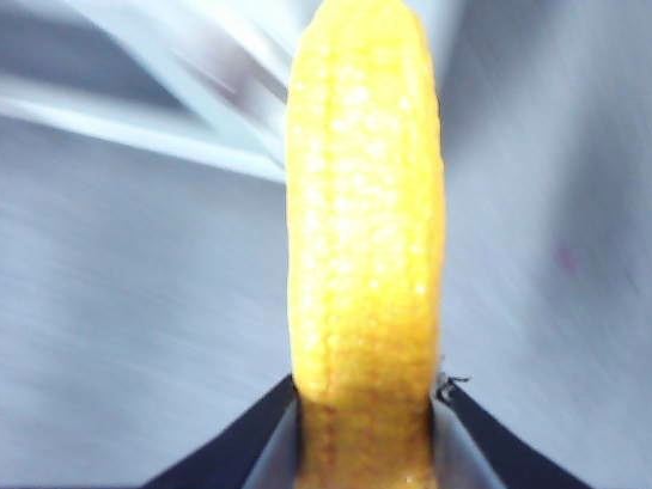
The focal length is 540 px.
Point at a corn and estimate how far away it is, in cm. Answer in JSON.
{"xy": [365, 170], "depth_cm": 13.7}
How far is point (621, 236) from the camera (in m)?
0.320
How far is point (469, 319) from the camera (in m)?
0.328
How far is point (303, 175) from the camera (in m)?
0.140
